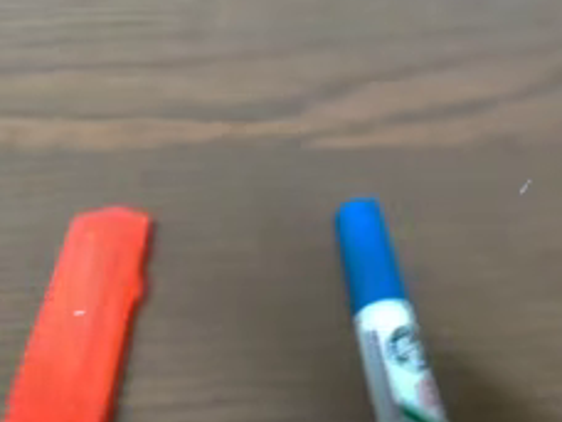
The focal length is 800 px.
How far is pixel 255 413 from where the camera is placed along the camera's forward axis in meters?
0.211

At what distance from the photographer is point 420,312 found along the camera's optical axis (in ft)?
0.777

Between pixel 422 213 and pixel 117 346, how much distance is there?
109mm

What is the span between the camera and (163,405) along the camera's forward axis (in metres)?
0.210

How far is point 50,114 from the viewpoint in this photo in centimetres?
28.4

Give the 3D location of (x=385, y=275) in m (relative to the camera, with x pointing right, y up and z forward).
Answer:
(0.029, -0.018, 0.227)

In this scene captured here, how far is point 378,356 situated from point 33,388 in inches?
3.50

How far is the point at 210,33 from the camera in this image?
0.322m

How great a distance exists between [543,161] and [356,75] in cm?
7.5

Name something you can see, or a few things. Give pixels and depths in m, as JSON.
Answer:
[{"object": "blue-capped marker", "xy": [412, 418], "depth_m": 0.197}]

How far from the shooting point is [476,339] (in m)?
0.232

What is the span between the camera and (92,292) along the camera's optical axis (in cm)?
22.1

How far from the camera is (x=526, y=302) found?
0.242 m

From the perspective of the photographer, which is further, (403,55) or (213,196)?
(403,55)

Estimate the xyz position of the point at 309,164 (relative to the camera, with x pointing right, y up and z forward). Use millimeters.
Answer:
(9, 16, 275)

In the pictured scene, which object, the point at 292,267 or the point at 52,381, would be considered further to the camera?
the point at 292,267

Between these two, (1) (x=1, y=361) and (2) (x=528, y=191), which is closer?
(1) (x=1, y=361)

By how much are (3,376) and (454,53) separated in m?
0.210
